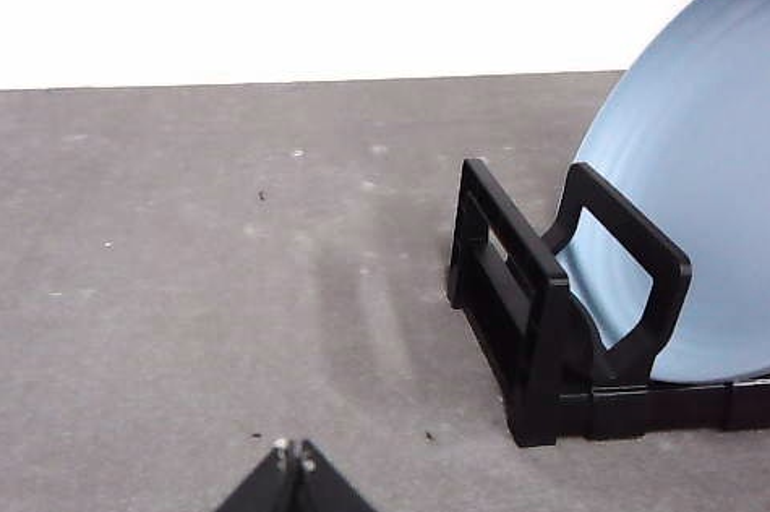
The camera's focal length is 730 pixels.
Q: teleop check: sideways distance from claw to the blue plate at pixel (x=722, y=203)? Use centimetres.
A: right by 19.2 cm
Q: teleop check: sideways distance from claw to the rack at pixel (x=543, y=332)? Use centimetres.
A: right by 9.3 cm
Q: Teleop check: in the wrist view, should I jog up or down to line up with the blue plate at pixel (x=722, y=203), and how far? Use centimetres.
A: up by 0.3 cm
Q: Along the approach direction, how far is the rack at pixel (x=543, y=332) past the fingertips? Use centimetres.
A: approximately 14.2 cm
Q: What's the forward offset of the blue plate at pixel (x=722, y=203) from the fingertips along the tool axis? Use centimetres.
A: approximately 21.4 cm
